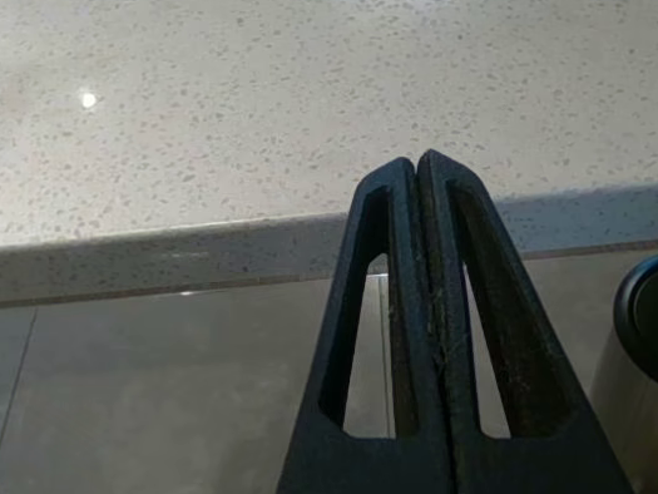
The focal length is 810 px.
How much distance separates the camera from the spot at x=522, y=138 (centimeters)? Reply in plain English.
Looking through the camera, the spot at x=522, y=138 is about 35.3 cm away.
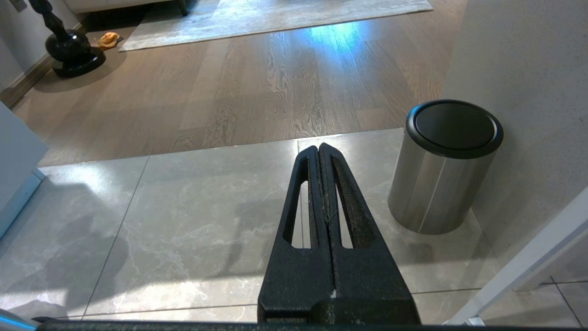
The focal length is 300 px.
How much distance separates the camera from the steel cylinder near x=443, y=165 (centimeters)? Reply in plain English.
Looking through the camera, the steel cylinder near x=443, y=165 is about 63.9 cm away.
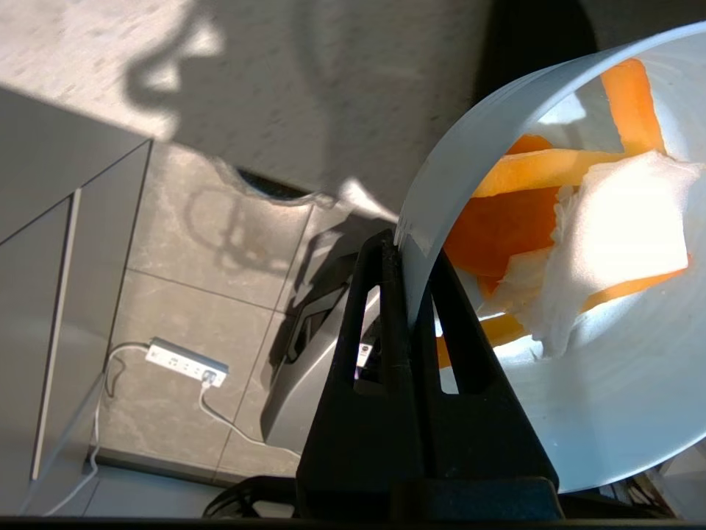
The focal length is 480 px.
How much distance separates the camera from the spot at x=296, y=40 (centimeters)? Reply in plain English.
Looking through the camera, the spot at x=296, y=40 is about 22.0 cm away.
